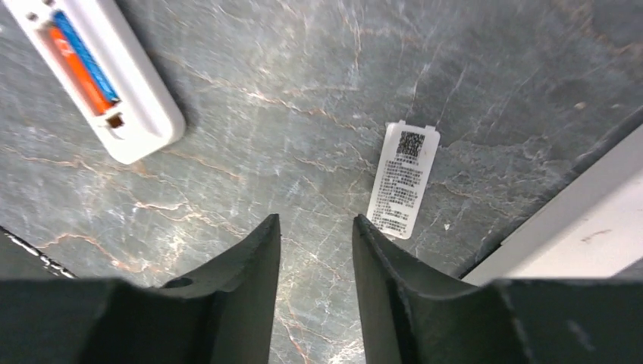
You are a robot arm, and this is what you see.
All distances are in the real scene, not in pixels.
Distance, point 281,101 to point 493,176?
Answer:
0.106 meters
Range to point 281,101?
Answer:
0.160 meters
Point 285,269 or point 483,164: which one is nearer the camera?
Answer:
point 483,164
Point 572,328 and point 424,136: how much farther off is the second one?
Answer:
0.119 meters
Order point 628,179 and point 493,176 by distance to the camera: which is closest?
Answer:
point 628,179
